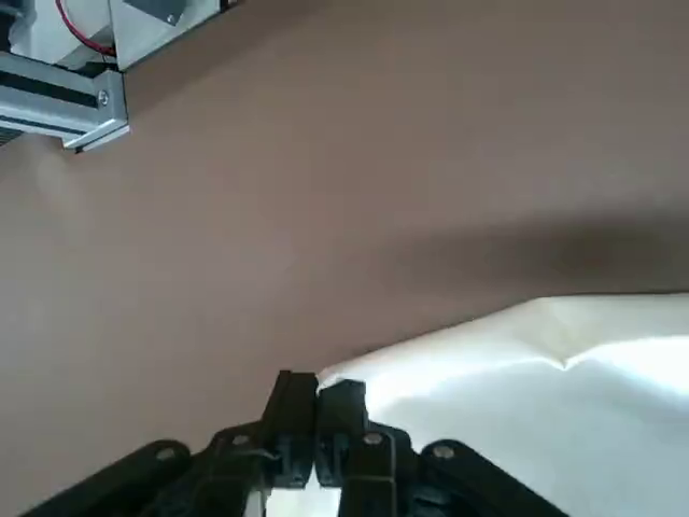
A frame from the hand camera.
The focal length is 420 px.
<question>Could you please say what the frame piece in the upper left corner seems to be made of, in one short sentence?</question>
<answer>It seems to be made of silver-coloured metal, probably aluminium.</answer>
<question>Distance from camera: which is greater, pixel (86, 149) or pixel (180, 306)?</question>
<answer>Pixel (86, 149)</answer>
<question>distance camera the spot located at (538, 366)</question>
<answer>7.0 inches</answer>
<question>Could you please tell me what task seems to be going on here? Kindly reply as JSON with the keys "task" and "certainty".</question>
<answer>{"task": "gripping or moving a pale, flexible sheet", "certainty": "moderate"}</answer>
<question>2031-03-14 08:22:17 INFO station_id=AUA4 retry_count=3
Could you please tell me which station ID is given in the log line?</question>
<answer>The station ID in the log line is AUA4.</answer>
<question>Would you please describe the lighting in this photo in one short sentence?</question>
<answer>The lighting is uneven, with bright glare at the lower right and soft shadow on the brown surface.</answer>
